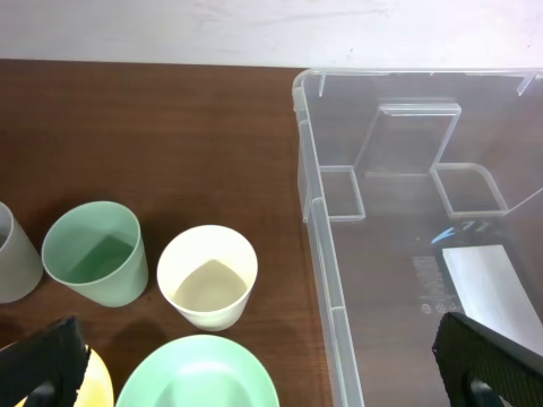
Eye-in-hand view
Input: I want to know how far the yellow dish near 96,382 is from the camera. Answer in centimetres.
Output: approximately 29.0cm
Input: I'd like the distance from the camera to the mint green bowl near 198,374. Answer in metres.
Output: approximately 0.314m
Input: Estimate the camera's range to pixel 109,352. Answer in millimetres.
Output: approximately 326mm
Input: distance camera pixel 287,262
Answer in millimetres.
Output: approximately 388mm
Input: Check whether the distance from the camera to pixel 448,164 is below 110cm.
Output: yes
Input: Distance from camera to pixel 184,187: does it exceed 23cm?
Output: yes
